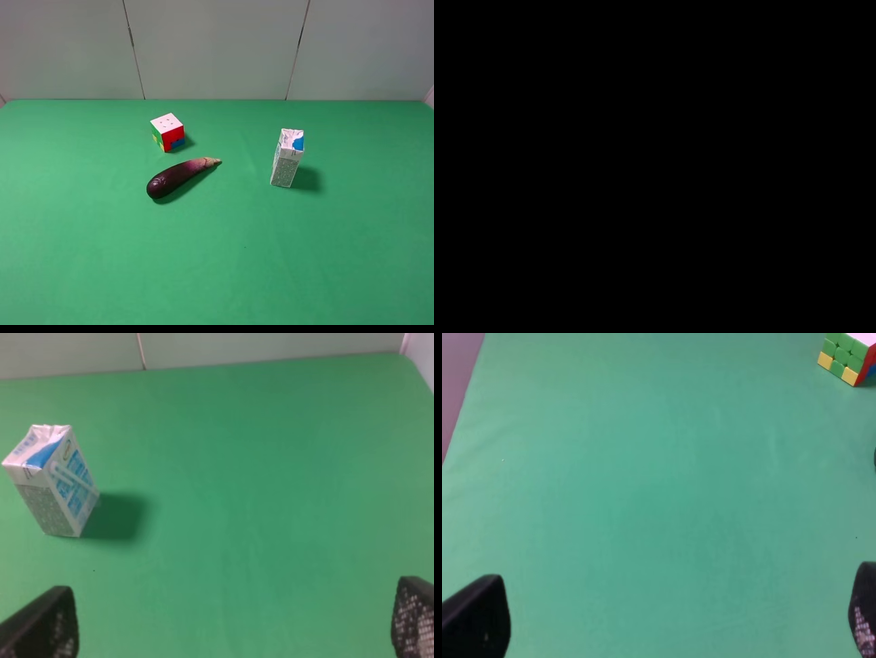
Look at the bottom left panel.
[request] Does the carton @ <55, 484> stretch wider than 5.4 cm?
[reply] Yes.
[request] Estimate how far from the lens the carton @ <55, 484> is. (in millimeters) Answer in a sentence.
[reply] In camera coordinates, the carton @ <55, 484> has a depth of 391 mm.
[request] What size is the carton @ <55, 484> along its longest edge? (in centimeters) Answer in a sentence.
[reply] Measured along its longest side, the carton @ <55, 484> is about 11.3 cm.
